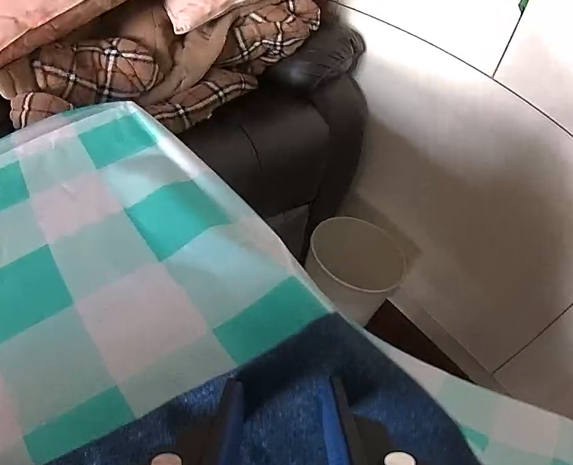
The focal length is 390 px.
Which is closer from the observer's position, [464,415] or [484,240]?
[464,415]

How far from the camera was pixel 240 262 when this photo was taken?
0.22 m

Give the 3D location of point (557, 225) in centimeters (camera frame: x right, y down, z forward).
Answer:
(53.4, -3.6, 63.2)

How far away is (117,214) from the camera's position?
0.24m

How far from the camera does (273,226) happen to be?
2.638ft

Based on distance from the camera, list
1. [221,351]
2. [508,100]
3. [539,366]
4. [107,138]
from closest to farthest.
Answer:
[221,351] → [107,138] → [508,100] → [539,366]

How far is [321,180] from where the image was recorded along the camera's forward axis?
32.85 inches

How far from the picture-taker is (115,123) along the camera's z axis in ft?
1.04

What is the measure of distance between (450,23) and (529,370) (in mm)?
806

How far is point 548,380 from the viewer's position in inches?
28.84

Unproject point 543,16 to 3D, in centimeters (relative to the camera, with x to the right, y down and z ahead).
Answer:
(44.7, -41.0, 49.7)

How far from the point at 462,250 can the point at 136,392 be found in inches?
32.42

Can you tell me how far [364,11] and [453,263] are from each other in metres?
0.62

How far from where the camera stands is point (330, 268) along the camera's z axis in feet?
2.95

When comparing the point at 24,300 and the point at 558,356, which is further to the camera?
the point at 558,356

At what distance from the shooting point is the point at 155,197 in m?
0.26

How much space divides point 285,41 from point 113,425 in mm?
676

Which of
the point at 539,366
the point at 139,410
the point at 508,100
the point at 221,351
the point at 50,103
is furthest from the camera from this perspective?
the point at 539,366

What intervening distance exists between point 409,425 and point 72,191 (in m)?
0.26

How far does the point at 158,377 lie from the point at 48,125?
27.8 centimetres

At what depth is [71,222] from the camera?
0.23 m

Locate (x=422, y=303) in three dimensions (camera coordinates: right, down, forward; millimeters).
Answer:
(362, 180, 974)

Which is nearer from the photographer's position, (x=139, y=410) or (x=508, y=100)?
(x=139, y=410)
